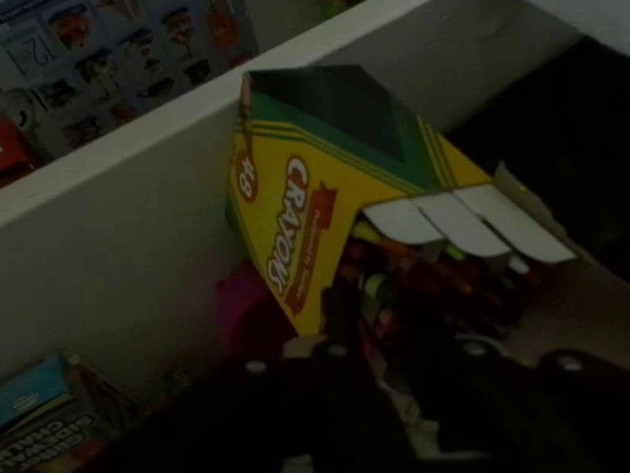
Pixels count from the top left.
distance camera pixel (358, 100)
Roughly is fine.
It's roughly 0.22 m from the lens.
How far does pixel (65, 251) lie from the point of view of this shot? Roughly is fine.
About 0.23 m.
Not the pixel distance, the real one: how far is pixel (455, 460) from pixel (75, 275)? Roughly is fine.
I get 0.19 m.
